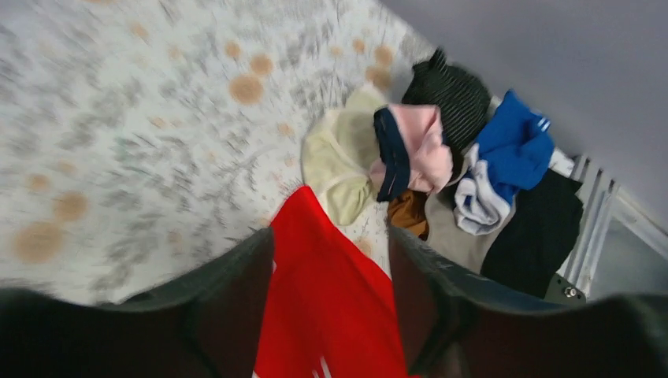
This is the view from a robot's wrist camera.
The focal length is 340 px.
**Question:** Estimate the left/right move needed to align the gripper with the pale green garment near <339, 150>. Tell me briefly.
**Answer:** 0.007 m to the right.

**Question:** Camera-to-pale green garment near <339, 150> range? Tell me briefly.
**Answer:** Approximately 0.416 m.

**Question:** If I wanted my jaws lined up with the red cloth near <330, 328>, how far would I slide sideways? Tell me briefly.
**Answer:** 0.004 m to the left, roughly.

